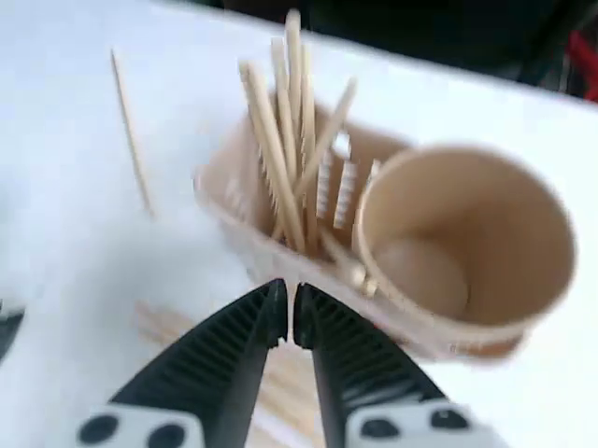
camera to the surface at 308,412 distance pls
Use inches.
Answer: Roughly 11.5 in.
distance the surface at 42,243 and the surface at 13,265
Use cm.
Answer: Roughly 2.7 cm.
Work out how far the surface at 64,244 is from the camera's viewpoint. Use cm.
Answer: Roughly 34.3 cm.
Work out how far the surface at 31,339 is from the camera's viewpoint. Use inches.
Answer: Roughly 12.4 in.
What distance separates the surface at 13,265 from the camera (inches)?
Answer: Roughly 13.3 in.
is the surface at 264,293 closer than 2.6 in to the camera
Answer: No.
